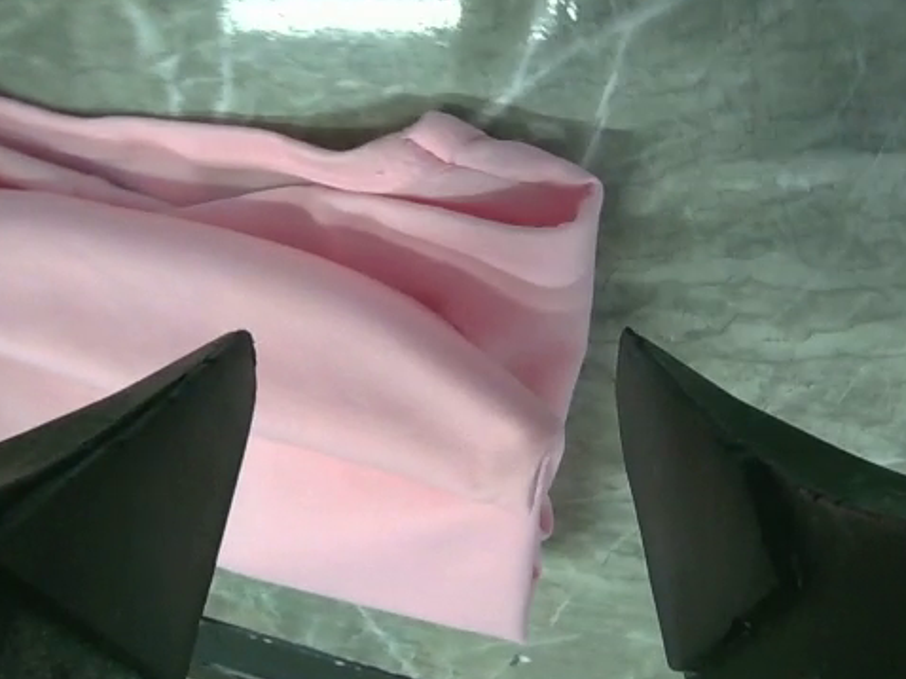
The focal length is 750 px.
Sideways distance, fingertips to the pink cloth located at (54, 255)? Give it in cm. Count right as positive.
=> -10.9
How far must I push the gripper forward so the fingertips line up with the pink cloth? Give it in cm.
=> 5.1
